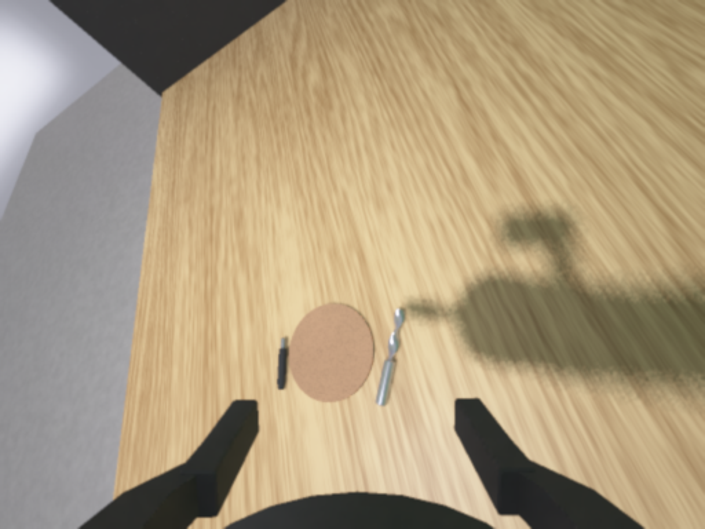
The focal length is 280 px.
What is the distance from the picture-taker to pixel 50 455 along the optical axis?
1.67 m

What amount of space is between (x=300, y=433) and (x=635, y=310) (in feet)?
0.94

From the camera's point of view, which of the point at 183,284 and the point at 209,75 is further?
the point at 209,75

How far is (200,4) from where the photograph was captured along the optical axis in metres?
0.55

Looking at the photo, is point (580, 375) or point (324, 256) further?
point (324, 256)

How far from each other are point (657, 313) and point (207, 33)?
2.706ft

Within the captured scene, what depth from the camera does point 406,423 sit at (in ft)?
0.77

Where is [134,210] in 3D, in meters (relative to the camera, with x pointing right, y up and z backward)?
(-1.741, 0.434, -2.251)

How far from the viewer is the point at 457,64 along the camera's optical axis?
339 mm

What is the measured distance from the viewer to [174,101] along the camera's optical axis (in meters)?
0.62

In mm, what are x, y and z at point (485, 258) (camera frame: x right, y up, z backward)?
(119, 6, -252)

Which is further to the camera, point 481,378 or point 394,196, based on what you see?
point 394,196

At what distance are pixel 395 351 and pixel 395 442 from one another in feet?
0.23

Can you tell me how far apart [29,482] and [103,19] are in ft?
8.30

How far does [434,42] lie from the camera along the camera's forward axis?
0.37m

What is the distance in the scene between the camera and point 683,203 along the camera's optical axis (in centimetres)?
20.9

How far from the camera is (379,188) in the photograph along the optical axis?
1.063 ft
